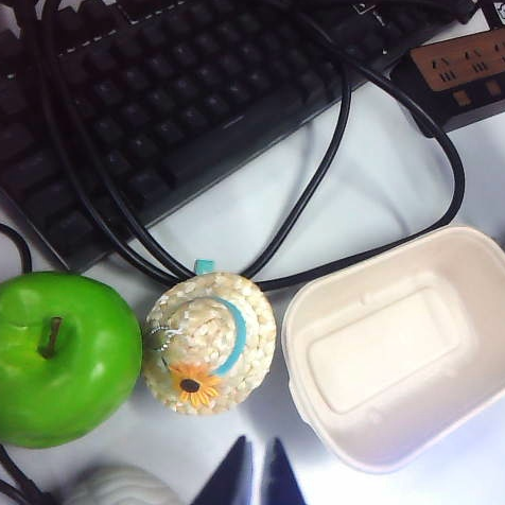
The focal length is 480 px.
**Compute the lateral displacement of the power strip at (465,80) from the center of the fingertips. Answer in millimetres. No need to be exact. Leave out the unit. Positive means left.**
-144

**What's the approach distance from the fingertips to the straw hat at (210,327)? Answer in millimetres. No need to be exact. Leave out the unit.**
122

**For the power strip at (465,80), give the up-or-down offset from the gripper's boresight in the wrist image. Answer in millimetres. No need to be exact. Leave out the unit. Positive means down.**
-6

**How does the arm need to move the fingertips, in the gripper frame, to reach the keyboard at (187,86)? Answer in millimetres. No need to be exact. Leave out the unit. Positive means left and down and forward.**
(+69, -22, +254)

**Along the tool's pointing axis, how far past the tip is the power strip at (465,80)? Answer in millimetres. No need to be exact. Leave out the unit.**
378

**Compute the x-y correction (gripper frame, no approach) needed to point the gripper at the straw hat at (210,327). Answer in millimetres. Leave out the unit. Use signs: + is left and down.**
(+38, +66)

